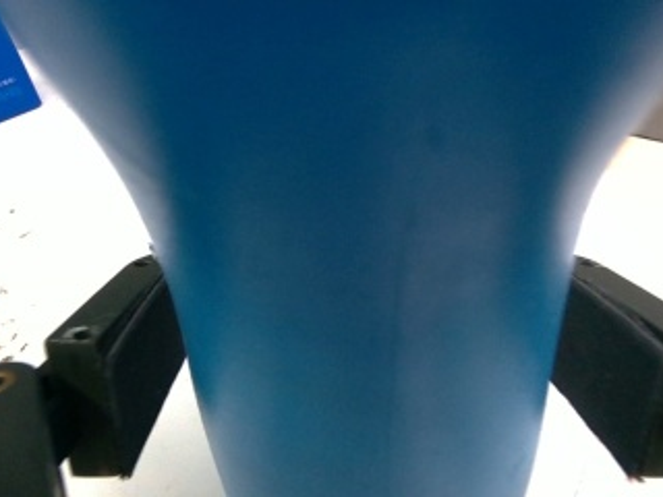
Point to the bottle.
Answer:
(363, 257)

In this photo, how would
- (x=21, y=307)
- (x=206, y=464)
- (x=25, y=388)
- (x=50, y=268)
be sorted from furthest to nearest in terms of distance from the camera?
1. (x=50, y=268)
2. (x=21, y=307)
3. (x=206, y=464)
4. (x=25, y=388)

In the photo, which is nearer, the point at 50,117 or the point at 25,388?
the point at 25,388

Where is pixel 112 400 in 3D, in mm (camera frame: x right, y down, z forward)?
(-31, 22, 63)

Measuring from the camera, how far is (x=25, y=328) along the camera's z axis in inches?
7.41

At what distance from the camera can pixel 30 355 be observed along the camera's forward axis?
0.580ft

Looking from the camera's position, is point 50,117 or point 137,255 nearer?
point 137,255

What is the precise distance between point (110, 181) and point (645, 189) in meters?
0.301

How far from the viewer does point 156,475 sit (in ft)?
0.453

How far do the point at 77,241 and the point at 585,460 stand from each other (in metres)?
0.241

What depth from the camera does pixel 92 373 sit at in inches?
2.45

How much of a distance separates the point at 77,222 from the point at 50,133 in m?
0.144

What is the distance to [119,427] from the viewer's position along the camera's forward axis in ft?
0.212

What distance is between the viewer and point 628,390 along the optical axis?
7.1 centimetres

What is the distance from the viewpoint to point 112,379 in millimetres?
63

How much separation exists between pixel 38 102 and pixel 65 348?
16.19 inches

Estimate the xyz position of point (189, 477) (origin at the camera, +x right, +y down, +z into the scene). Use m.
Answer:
(-0.044, 0.071, 0.137)

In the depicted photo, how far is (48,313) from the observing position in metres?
0.194
